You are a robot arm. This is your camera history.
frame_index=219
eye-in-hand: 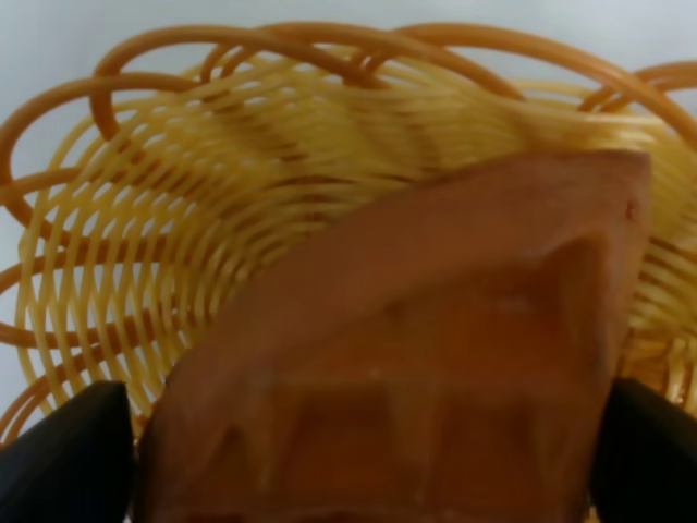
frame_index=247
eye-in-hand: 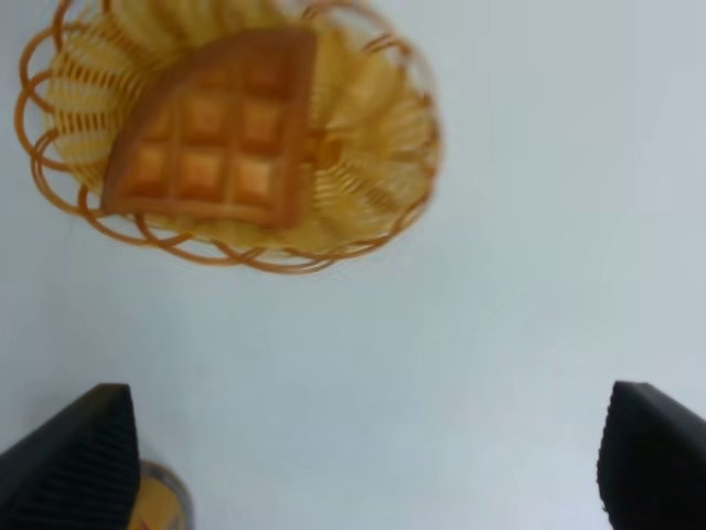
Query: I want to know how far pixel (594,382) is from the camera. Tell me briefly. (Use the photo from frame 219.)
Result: About 8.3 centimeters.
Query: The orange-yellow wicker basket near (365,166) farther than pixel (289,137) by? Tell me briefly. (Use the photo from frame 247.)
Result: Roughly 4.1 centimeters farther from the camera.
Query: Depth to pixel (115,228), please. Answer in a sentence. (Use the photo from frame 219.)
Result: It's about 14.3 centimeters away.
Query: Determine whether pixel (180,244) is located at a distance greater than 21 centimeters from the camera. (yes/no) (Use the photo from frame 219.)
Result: No.
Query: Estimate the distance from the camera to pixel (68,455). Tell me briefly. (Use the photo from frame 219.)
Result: Close to 9.1 centimeters.
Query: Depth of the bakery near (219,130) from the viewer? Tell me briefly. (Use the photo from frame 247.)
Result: 27.2 centimeters or so.
